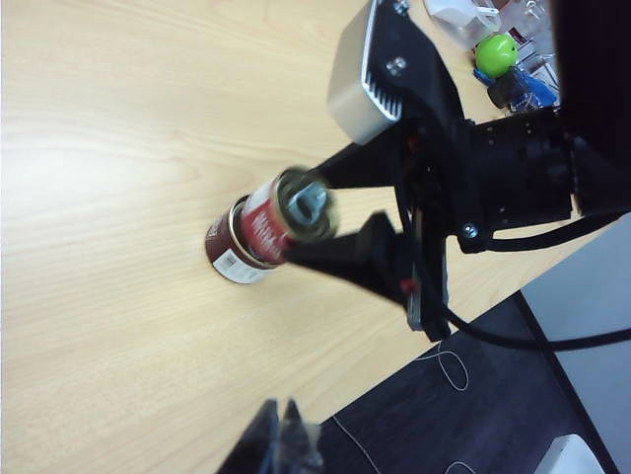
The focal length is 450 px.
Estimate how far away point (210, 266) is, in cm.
31.1
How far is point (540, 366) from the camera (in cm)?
206.1
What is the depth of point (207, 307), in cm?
29.6
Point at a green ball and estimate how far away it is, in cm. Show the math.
Position in the image: (495, 55)
Endpoints: (484, 39), (507, 70)
Span in pixels = sqrt((507 - 484)**2 + (70 - 39)**2) = 39 px
Actual span ~ 8.3 cm
Distance from the camera = focal length * actual span / span in pixels = 450 * 8.3 / 39 = 95.8 cm
